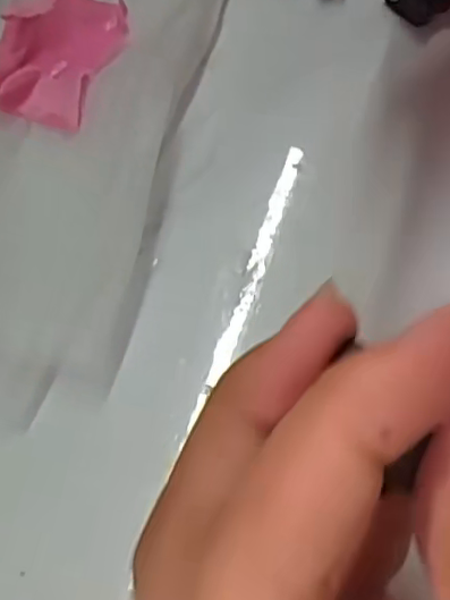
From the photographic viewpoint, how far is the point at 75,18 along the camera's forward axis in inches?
7.71

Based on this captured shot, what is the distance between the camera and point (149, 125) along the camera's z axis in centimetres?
18.1

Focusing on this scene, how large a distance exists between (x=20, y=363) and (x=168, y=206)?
0.186 ft

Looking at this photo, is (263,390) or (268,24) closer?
(263,390)

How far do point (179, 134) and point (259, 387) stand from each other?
10.5 centimetres

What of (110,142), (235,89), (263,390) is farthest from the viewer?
(235,89)

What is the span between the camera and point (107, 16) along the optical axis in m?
0.198

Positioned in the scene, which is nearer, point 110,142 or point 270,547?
point 270,547

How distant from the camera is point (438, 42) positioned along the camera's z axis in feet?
0.660

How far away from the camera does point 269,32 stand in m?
0.212

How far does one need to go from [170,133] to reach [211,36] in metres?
0.038

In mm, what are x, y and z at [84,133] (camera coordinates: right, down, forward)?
(-37, -44, 178)

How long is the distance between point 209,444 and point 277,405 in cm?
1.2

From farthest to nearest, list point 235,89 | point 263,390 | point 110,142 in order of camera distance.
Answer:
point 235,89
point 110,142
point 263,390

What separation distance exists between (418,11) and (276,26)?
0.044 m

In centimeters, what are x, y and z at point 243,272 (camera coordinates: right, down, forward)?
(0.5, -0.7, 16.6)

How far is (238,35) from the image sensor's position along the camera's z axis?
0.212m

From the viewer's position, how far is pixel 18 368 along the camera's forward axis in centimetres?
14.7

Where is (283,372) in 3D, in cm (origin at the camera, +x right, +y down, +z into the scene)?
(0.9, 1.1, 9.9)

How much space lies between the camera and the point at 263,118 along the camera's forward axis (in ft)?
0.653

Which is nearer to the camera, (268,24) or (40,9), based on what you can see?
(40,9)

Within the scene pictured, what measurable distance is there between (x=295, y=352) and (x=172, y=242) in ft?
0.260

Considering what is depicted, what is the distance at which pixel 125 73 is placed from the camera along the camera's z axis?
184mm
